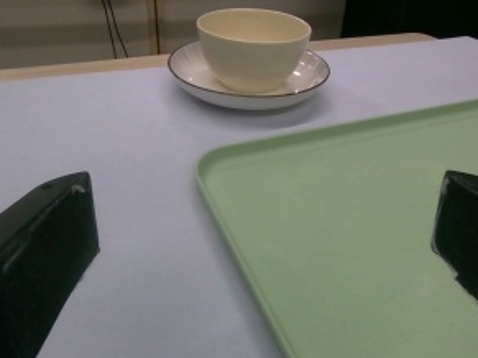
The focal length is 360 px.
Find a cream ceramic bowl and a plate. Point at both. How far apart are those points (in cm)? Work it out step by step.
Cream ceramic bowl: pixel (265, 45), depth: about 33.3 cm
Plate: pixel (219, 99), depth: about 34.6 cm
Offset across the image: about 6.5 cm
Depth offset = 34.6 - 33.3 = 1.3 cm
Distance = sqrt(offset across the image^2 + depth offset^2) = sqrt(6.5^2 + 1.3^2) = 6.6 cm
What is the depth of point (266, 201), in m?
0.26
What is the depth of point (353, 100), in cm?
41.0
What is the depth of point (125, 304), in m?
0.19
